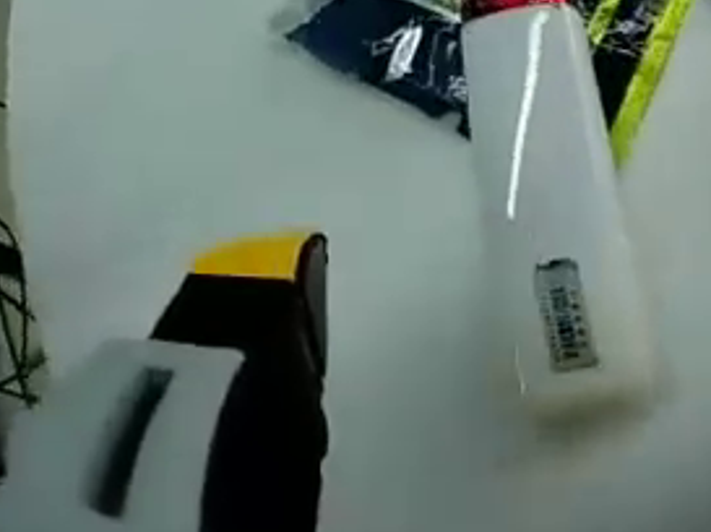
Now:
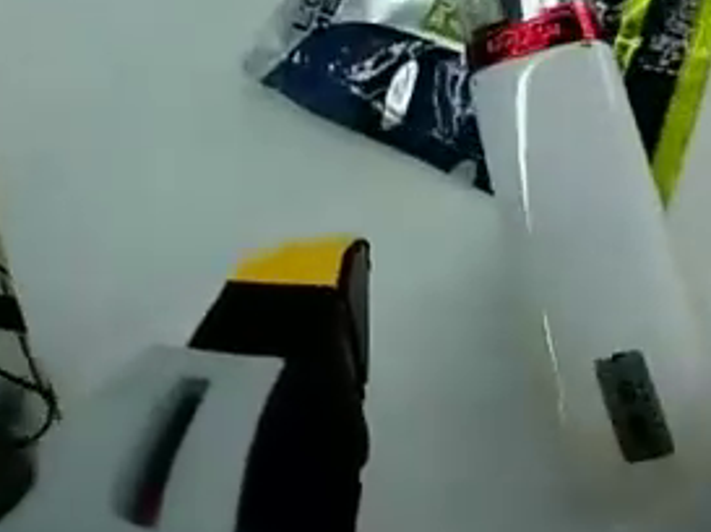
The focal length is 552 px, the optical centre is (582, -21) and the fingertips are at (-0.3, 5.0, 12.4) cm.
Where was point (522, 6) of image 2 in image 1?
out of view
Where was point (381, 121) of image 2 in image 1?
[385, 75]
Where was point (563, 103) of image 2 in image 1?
[531, 50]
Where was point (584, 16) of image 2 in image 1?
out of view
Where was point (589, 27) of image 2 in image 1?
out of view
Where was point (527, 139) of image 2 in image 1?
[497, 83]
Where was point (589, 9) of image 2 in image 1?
out of view
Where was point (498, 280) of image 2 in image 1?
[467, 227]
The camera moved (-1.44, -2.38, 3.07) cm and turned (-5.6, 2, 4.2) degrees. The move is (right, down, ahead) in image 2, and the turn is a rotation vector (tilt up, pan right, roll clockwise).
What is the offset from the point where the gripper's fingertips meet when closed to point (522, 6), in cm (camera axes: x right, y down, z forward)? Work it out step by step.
Same point in image 1: out of view, so can't triangulate
Estimated depth ≈ 14.8 cm
Right of the camera = (x − centre x) × depth ÷ focal length = (522 − 582) × 14.8 ÷ 552 = -1.6 cm
Down from the camera = (y − centre y) × depth ÷ focal length = (6 − (-21)) × 14.8 ÷ 552 = 0.7 cm
Offset = (right, down, depth) − fingertips = (-1.6, 0.7, 14.8) − (-0.3, 5.0, 12.4) = (-1.3, -4.3, 2.4) cm
Between the fingers? no
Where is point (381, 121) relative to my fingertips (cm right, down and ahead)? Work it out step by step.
Same point in image 1: (385, 75)
Lens distortion: large, but it has little effect on this depth
Without the rotation = (385, 75) rotated by (5.6, -2, -4.2) degrees = (371, 36)
Parallax in y = 36 − 121 = -85 px
Pixels from centre = 36 − (-21) = 57 px
Depth = (focal length × move down − pixels from centre × move ahead) ÷ parallax = (552 × (-2.38) − 57 × 3.07) ÷ (-85) = (-1313.76 − 174.99) ÷ (-85) = -1488.75 ÷ (-85) = 17.5 cm
Right of the camera ≈ -6.8 cm
Down from the camera ≈ 4.8 cm
Offset = (right, down, depth) − fingertips = (-6.8, 4.8, 17.5) − (-0.3, 5.0, 12.4) = (-6.5, -0.2, 5.1) cm
Between the fingers? no
